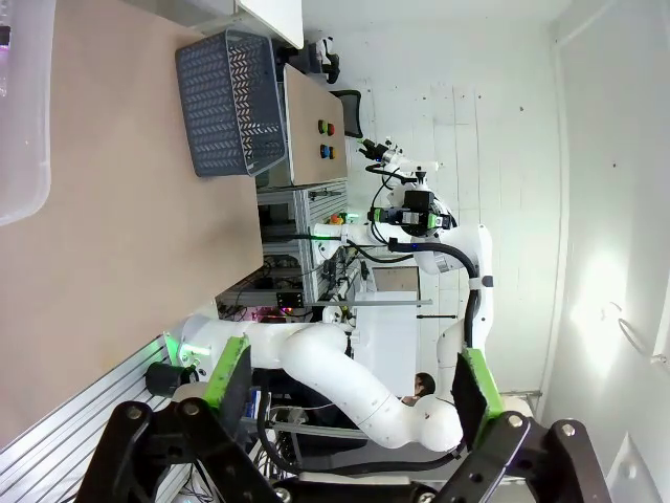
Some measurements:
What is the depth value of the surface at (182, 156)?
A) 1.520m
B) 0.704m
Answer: B
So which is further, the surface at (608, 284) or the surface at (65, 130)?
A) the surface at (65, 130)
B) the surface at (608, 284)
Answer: B
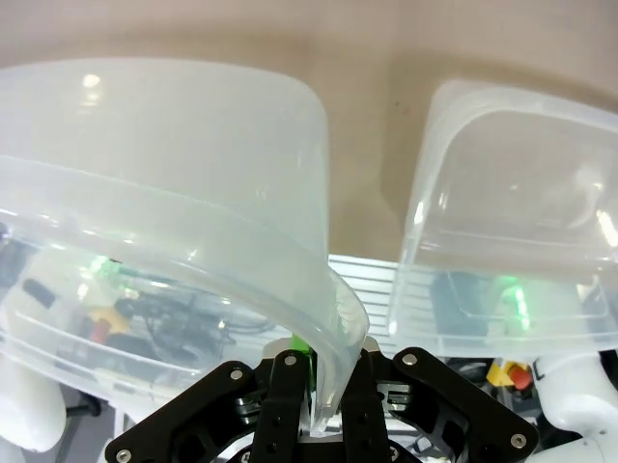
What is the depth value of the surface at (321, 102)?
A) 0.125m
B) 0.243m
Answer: B
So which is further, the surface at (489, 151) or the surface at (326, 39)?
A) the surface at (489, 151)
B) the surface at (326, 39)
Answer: A
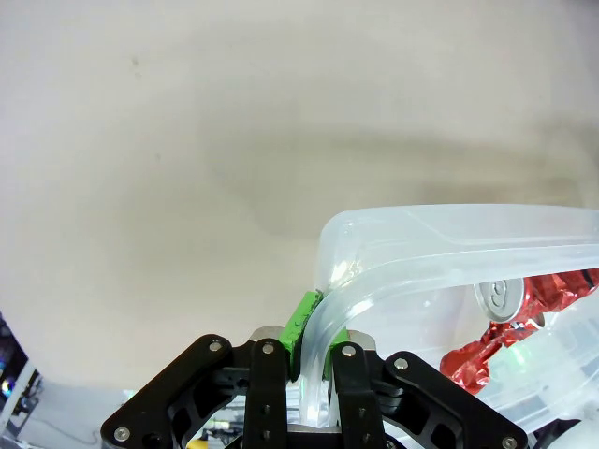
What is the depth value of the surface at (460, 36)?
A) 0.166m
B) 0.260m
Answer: B
